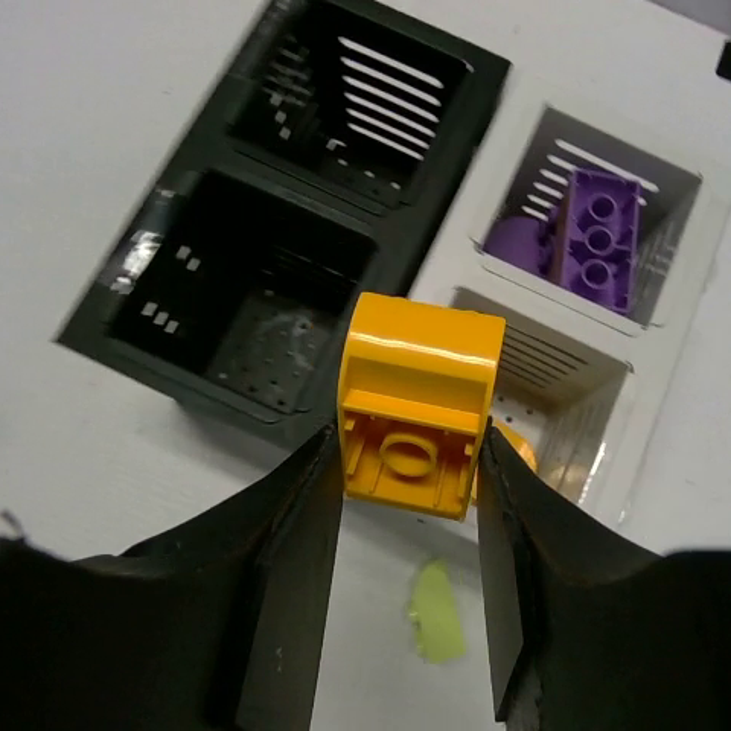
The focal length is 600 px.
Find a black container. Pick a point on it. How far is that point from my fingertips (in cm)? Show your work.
Where the fingertips would meet: at (410, 441), depth ≈ 14.9 cm
Black container: at (305, 191), depth ≈ 23.3 cm
Ahead = object depth − fingertip depth = 23.3 − 14.9 = 8.4 cm
Right of the fingertips ≈ -4.5 cm
Down from the fingertips ≈ -8.8 cm
Straight-line distance = √(ahead² + right² + down²) = √(8.4² + (-4.5)² + (-8.8)²) = 13.0 cm
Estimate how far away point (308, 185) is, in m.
0.23
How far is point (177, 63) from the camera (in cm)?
38.3
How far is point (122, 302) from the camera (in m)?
0.22
